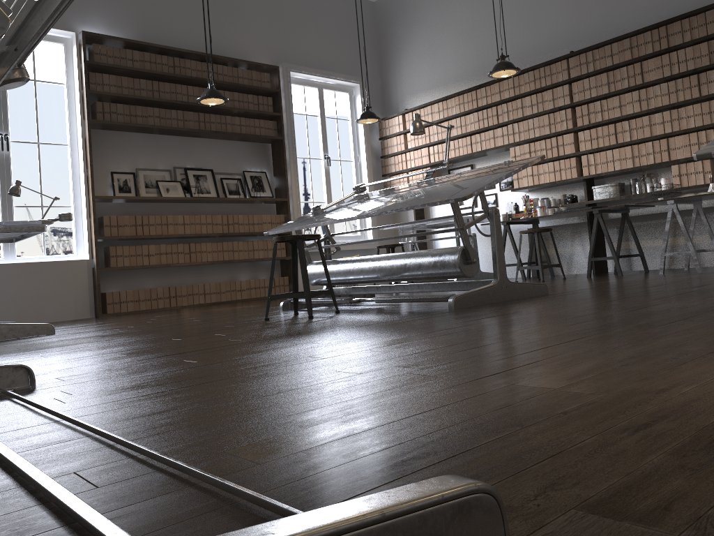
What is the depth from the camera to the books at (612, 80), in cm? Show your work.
Edge pixels: (610, 71), (612, 91)
Real size parallel to the image plane: about 21.4 cm
Apparent size = sqrt((612 - 610)^2 + (91 - 71)^2) = 20 px
Focal length: about 620 px
Distance from the camera = focal length * real size / apparent size = 620 * 21.4 / 20 = 663.4 cm
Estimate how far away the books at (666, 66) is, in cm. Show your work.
Edge pixels: (665, 54), (667, 76)
Real size parallel to the image plane: about 22.0 cm
Apparent size = sqrt((667 - 665)^2 + (76 - 54)^2) = 22 px
Distance from the camera = focal length * real size / apparent size = 620 * 22.0 / 22 = 620.0 cm
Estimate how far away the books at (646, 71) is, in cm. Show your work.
Edge pixels: (645, 60), (647, 81)
Real size parallel to the image plane: about 21.8 cm
Apparent size = sqrt((647 - 645)^2 + (81 - 60)^2) = 21 px
Distance from the camera = focal length * real size / apparent size = 620 * 21.8 / 21 = 643.6 cm
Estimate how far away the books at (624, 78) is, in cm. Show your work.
Edge pixels: (623, 67), (625, 87)
Real size parallel to the image plane: about 21.6 cm
Apparent size = sqrt((625 - 623)^2 + (87 - 67)^2) = 20 px
Distance from the camera = focal length * real size / apparent size = 620 * 21.6 / 20 = 669.6 cm
